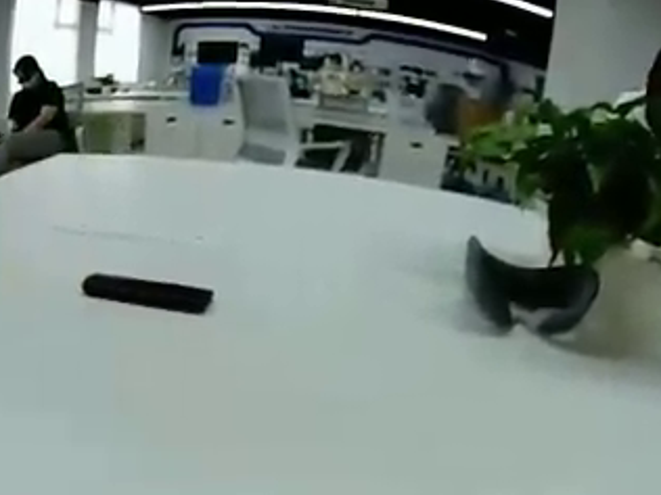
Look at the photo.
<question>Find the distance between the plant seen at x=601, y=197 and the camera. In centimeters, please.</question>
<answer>about 44.0 centimeters</answer>
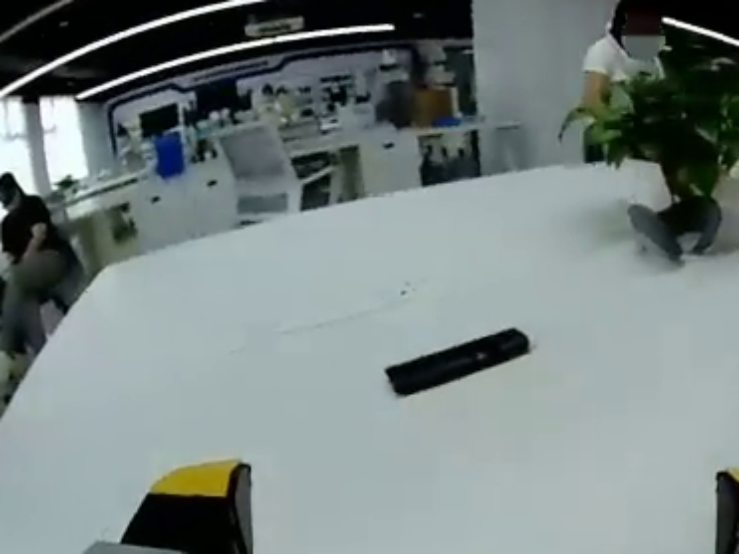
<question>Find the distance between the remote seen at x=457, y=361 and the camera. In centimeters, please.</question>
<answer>about 40.6 centimeters</answer>
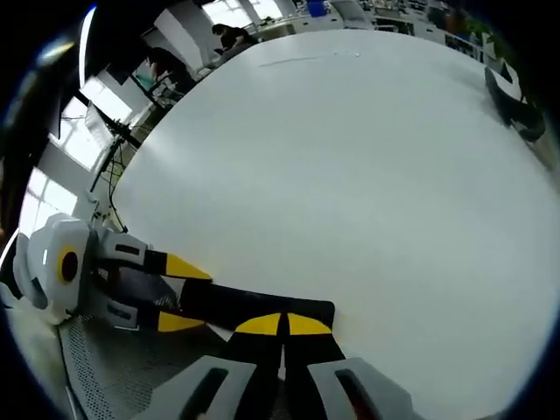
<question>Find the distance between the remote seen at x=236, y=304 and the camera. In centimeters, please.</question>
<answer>about 15.0 centimeters</answer>
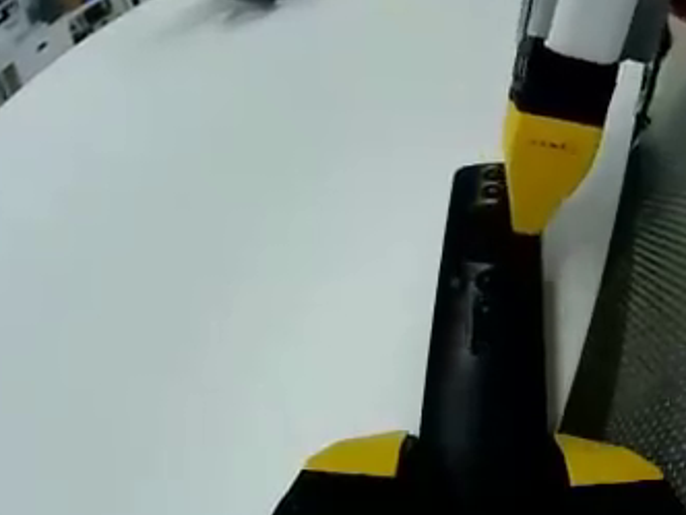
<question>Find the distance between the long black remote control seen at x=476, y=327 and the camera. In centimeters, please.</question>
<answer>about 13.1 centimeters</answer>
